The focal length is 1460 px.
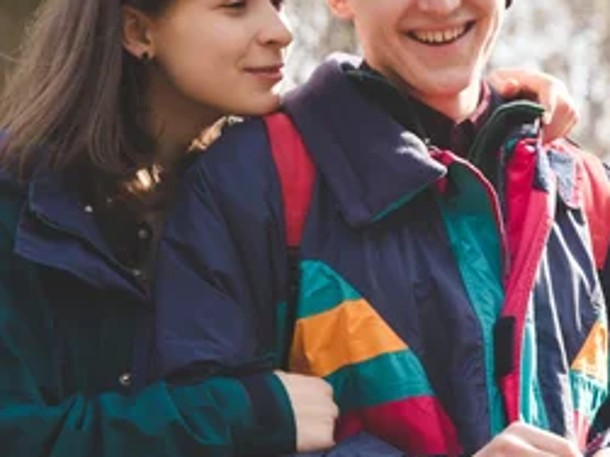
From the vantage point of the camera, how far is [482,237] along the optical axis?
2.46 metres

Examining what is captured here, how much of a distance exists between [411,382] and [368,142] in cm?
42

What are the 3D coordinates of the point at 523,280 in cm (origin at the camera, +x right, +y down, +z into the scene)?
(36, 9, 238)

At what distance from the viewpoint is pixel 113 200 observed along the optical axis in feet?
8.84

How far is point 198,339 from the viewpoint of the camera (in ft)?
7.67

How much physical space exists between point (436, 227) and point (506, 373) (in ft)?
0.93

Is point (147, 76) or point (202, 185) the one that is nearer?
point (202, 185)

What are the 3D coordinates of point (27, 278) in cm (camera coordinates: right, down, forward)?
(-47, 8, 254)

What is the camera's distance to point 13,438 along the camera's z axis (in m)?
2.34

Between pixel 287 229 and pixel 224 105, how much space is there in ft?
1.52

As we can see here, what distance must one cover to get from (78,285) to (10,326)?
5.9 inches

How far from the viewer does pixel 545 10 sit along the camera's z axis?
64.3 feet

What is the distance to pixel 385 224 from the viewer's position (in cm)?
242

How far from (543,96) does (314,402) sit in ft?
2.88

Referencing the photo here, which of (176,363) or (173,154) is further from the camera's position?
(173,154)

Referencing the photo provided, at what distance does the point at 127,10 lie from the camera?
2895 mm

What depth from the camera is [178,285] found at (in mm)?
2366

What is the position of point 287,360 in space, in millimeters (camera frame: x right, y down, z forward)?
(-28, 221, 2449)

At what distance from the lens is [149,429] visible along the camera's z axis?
7.50 feet

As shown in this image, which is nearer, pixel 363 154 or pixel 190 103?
pixel 363 154

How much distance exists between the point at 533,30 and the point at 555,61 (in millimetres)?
851
